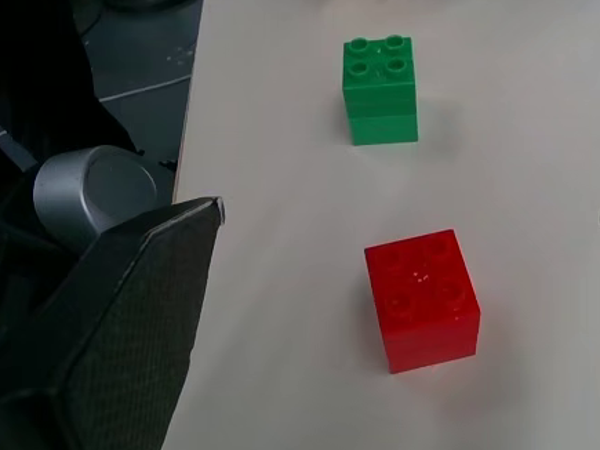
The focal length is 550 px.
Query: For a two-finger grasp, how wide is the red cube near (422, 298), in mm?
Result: About 28mm, judging by the image.
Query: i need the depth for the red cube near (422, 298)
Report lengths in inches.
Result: Depth: 6.1in.
